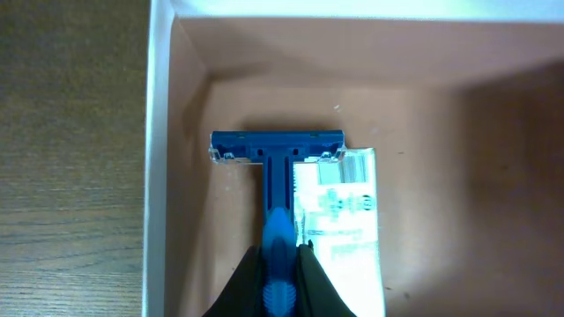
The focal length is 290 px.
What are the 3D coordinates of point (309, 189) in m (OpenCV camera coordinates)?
(0.014, 0.015, 0.144)

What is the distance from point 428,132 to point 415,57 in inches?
2.42

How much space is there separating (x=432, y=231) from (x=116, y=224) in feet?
0.60

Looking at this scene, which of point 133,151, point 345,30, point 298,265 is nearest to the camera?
point 298,265

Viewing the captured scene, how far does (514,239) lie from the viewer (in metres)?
0.17

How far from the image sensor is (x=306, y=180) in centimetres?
14.4

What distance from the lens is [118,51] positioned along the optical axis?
16.9cm

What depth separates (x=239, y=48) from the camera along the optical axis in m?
0.12

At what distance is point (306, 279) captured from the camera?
0.07m

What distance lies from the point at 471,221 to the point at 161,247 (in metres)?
0.17

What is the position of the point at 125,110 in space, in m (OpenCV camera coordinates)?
(-0.092, -0.029, 0.167)

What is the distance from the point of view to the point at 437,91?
0.567 feet

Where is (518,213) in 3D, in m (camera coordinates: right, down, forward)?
(0.142, 0.033, 0.171)

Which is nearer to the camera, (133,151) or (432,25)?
(432,25)

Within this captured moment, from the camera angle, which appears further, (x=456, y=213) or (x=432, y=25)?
(x=456, y=213)

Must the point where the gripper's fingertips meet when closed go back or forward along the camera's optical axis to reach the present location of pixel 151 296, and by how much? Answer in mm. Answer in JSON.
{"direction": "back", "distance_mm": 17}

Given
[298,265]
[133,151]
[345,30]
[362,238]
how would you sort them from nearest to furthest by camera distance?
1. [298,265]
2. [345,30]
3. [362,238]
4. [133,151]

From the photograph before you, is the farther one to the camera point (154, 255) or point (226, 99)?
point (226, 99)

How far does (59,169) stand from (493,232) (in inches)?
10.14

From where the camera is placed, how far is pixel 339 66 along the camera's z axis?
0.455 ft

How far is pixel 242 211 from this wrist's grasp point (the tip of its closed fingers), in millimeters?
73

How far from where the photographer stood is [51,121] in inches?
6.50

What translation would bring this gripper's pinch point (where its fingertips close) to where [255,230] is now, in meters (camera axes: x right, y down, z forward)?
(-0.015, 0.007, 0.069)

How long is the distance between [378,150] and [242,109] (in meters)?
0.08

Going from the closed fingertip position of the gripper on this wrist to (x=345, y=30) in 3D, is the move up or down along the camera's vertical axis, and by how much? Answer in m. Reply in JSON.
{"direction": "up", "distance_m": 0.080}

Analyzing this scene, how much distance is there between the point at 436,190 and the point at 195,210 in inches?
5.57

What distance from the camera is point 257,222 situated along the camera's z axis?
16.5 cm
